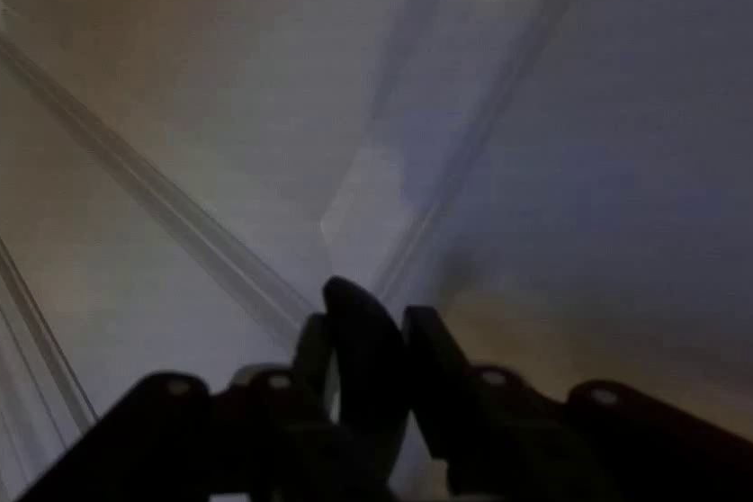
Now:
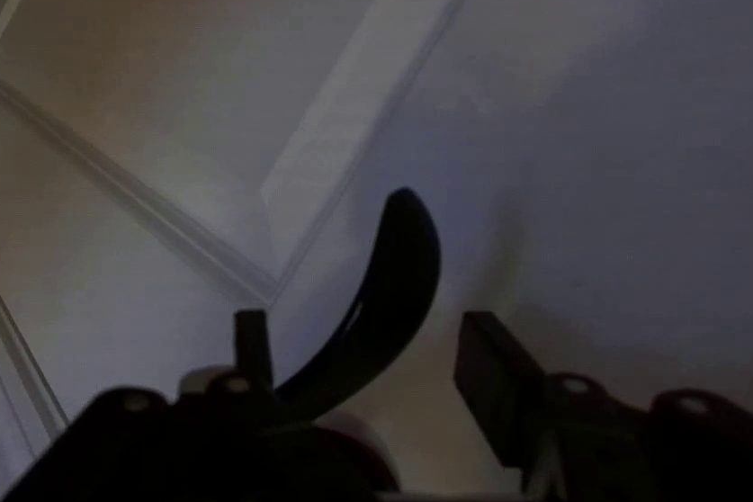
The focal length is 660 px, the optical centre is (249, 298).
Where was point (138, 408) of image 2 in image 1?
on the gripper
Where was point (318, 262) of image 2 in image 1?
hidden
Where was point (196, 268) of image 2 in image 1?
[241, 299]
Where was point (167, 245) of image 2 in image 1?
[206, 265]
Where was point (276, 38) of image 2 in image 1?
[315, 15]
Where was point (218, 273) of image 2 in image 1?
[266, 308]
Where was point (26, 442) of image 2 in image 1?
hidden
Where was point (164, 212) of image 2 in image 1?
[199, 225]
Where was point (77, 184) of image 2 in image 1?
[102, 179]
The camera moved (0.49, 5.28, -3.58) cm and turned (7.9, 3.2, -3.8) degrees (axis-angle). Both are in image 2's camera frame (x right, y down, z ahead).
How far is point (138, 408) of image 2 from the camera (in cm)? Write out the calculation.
Match in image 1: it moves with the camera, so can't triangulate
Depth ~ 11.4 cm
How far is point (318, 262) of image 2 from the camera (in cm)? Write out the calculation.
Match in image 1: hidden, so can't triangulate
Depth ~ 26.0 cm
